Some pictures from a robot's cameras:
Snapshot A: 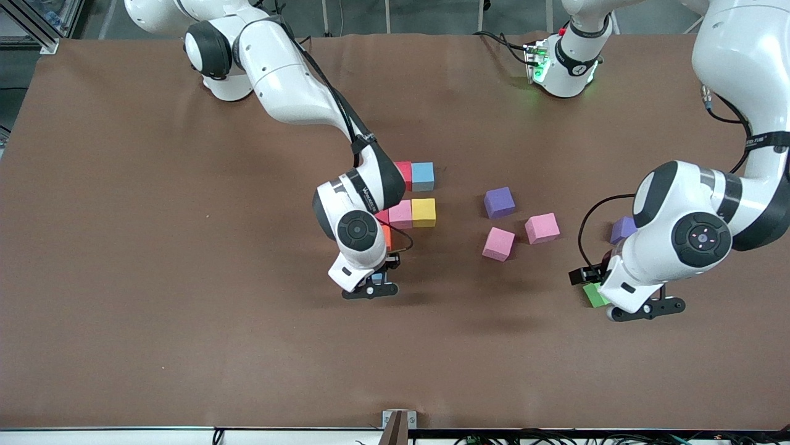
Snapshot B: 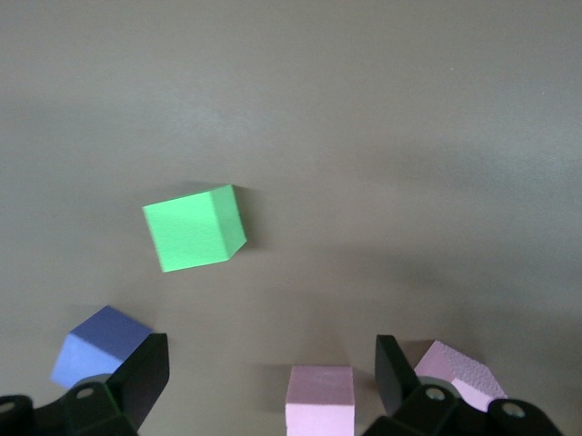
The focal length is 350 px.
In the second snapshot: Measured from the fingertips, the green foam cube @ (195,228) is 6.2 in away.
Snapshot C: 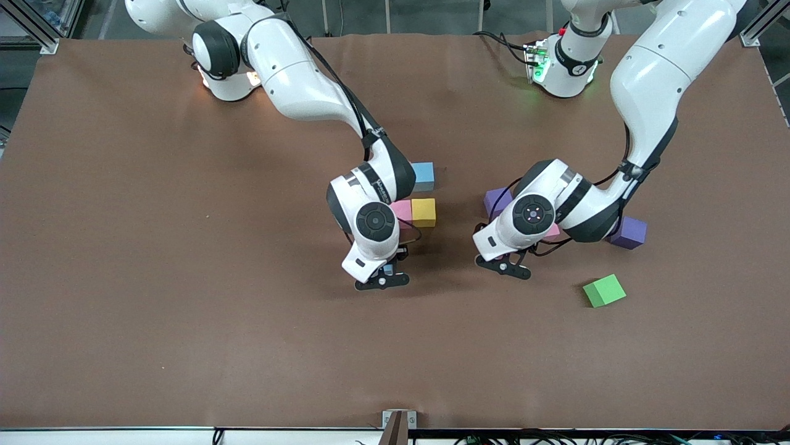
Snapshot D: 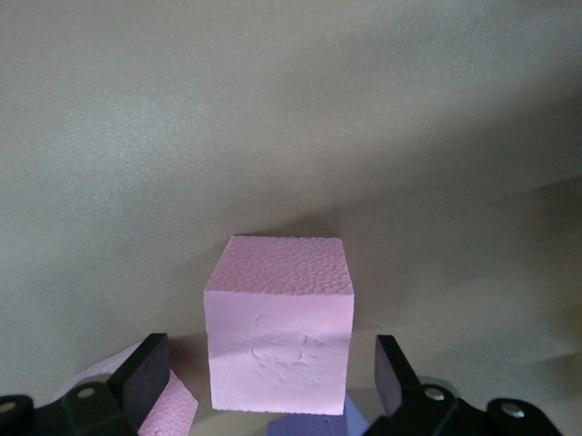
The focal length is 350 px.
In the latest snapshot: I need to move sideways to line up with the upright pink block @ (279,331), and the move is 0.2 in right.
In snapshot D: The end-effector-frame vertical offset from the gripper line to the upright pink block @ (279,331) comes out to 0.7 in up.
